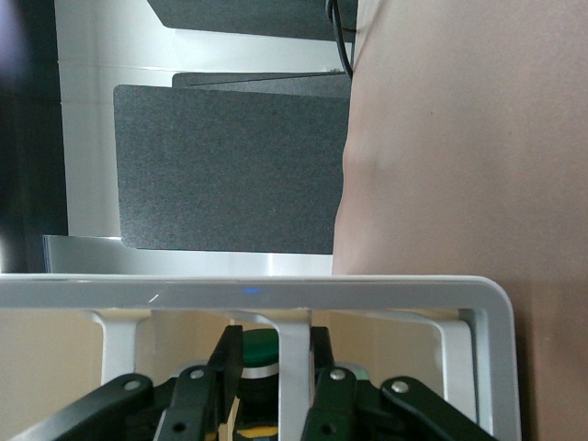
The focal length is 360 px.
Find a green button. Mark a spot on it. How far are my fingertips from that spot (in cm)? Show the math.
Where the fingertips would meet: at (274, 359), depth ≈ 16.4 cm
Green button: at (260, 342), depth ≈ 18.1 cm
Ahead = object depth − fingertip depth = 18.1 − 16.4 = 1.7 cm
Right of the fingertips ≈ -0.8 cm
Down from the fingertips ≈ -0.2 cm
Distance = √(ahead² + right² + down²) = √(1.7² + (-0.8)² + (-0.2)²) = 1.9 cm
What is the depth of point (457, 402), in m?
0.140
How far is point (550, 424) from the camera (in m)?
0.128
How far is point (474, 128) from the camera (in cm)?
18.5
